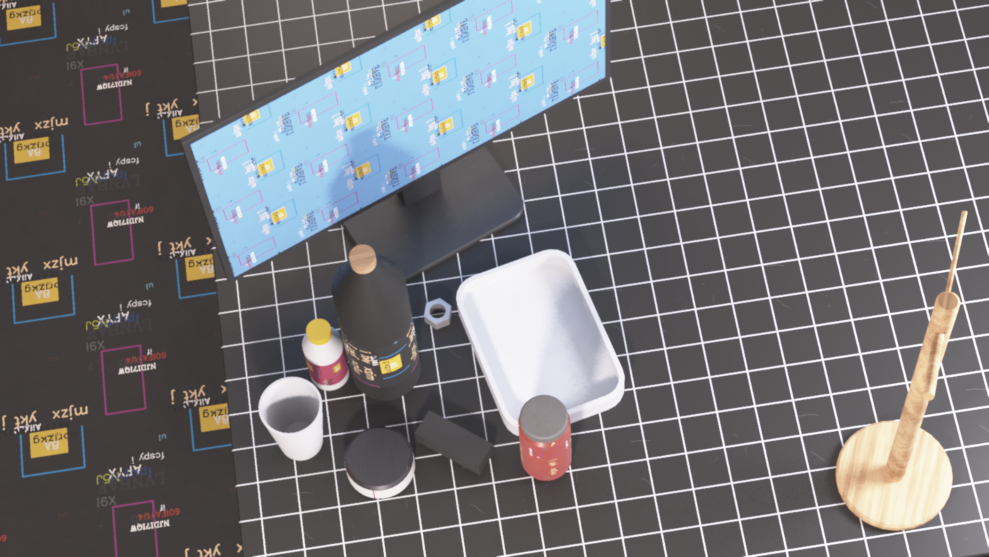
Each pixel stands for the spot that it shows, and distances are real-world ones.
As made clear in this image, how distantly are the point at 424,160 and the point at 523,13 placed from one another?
26.0 centimetres

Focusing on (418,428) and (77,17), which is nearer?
(418,428)

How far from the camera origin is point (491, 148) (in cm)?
294.1

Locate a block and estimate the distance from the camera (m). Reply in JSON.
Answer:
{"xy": [454, 442], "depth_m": 2.726}

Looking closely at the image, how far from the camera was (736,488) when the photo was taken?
106.68 inches

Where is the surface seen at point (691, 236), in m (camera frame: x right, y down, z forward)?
(0.255, -0.055, 2.868)

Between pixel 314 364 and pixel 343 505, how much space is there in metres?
0.178

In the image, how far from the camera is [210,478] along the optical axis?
3.666 metres

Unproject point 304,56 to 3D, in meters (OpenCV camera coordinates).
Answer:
(-0.259, -0.303, 3.020)

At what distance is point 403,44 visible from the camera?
2556 millimetres

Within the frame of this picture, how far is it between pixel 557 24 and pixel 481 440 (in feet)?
1.704

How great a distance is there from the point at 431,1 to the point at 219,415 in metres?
0.980

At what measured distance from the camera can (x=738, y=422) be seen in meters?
2.748

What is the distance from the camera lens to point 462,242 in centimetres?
286.8

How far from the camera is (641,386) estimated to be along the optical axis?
9.109 feet

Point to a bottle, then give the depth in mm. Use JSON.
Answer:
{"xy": [325, 355], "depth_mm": 2710}

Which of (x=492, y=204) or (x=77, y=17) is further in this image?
(x=77, y=17)

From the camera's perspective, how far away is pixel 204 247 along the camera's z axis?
3.863 m

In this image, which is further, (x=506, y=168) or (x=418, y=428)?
(x=506, y=168)
